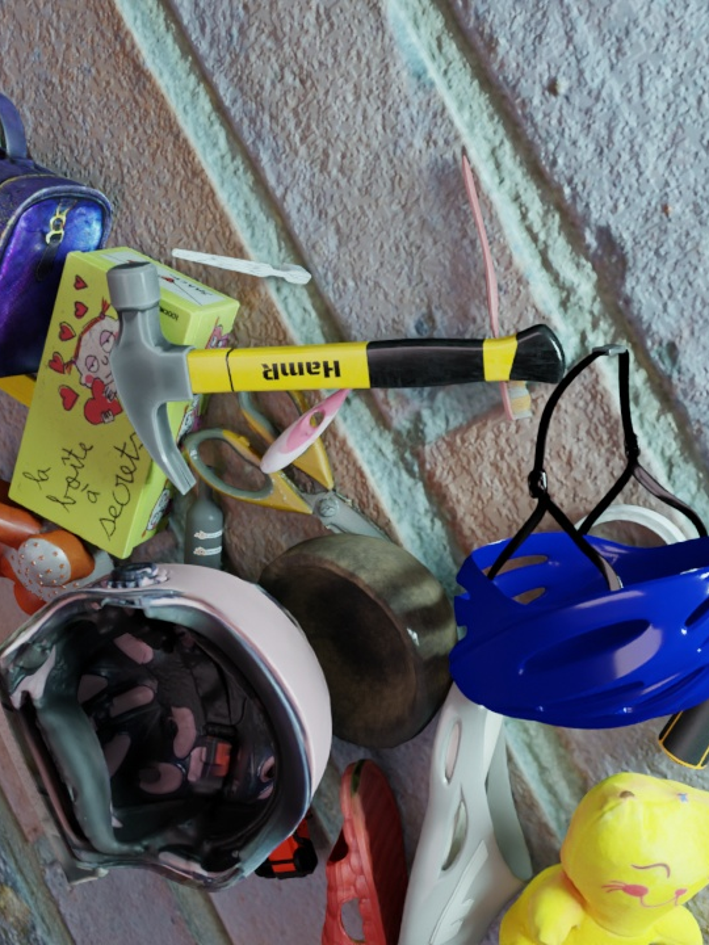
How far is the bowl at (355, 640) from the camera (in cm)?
88.1
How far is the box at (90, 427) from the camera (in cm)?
96.4
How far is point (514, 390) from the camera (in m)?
0.820
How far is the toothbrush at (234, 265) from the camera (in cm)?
82.6
